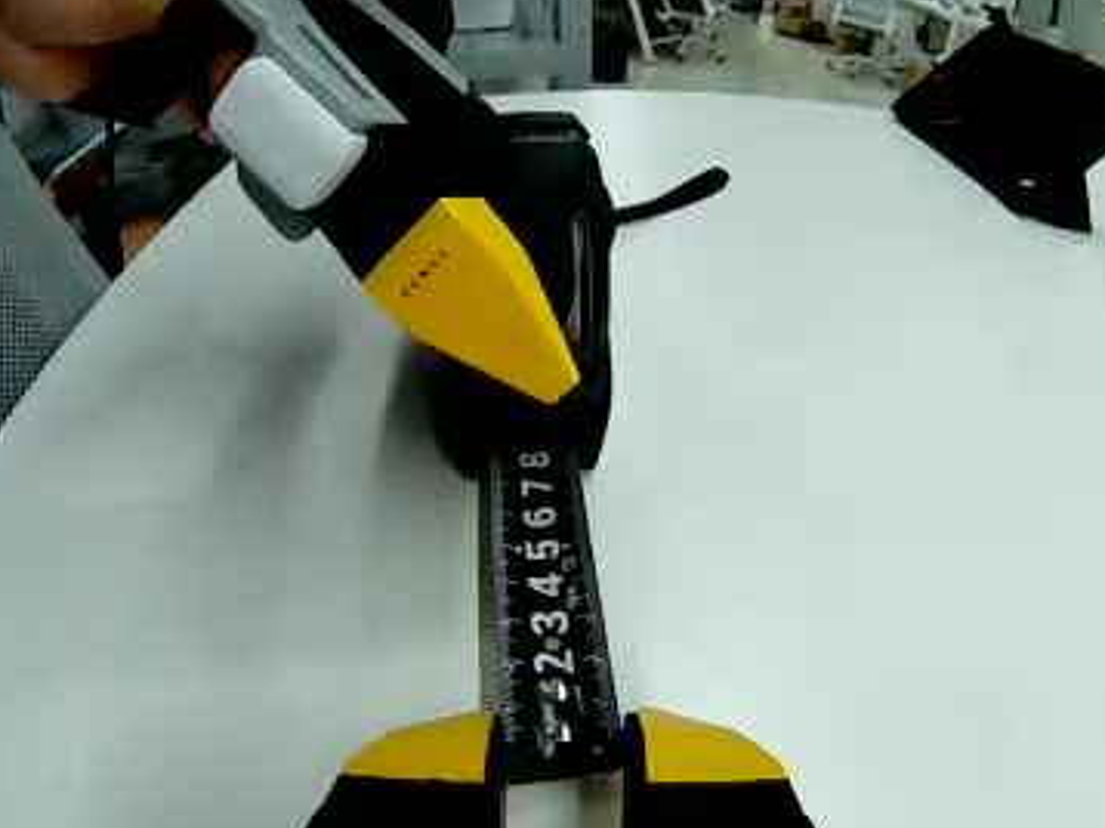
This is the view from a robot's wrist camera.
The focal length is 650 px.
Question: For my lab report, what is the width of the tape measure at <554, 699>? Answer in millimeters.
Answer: 23 mm.

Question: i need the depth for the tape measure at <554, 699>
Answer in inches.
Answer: 4.4 in.

